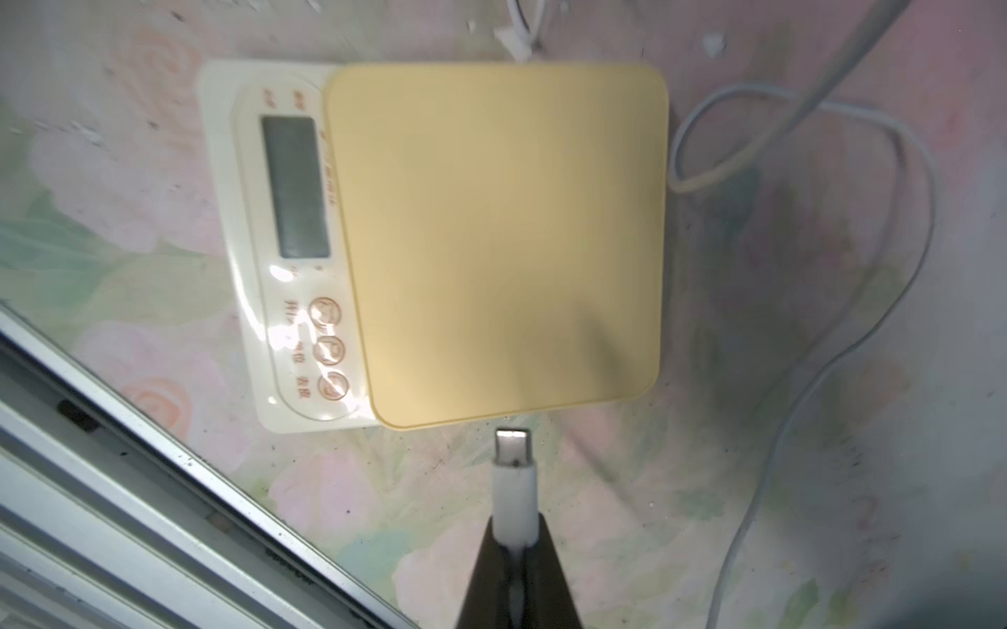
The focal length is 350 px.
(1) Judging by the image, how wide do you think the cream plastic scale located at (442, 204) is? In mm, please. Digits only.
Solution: 177
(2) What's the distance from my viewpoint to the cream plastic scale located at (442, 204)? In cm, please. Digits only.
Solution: 13.4
